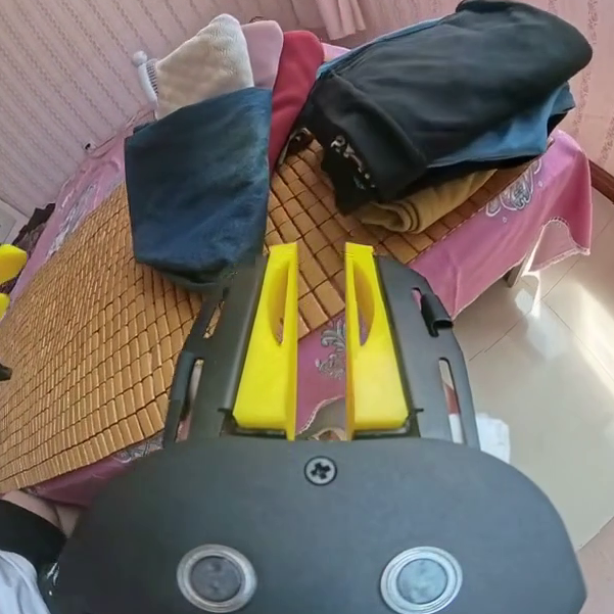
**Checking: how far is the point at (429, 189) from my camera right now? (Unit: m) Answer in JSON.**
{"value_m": 0.246}

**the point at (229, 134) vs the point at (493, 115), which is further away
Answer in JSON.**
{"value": "point at (229, 134)"}

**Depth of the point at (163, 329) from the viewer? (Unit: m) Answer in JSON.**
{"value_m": 0.377}

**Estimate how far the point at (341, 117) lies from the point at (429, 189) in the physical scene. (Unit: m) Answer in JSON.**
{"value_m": 0.116}

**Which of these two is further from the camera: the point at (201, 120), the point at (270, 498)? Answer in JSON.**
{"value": "point at (201, 120)"}

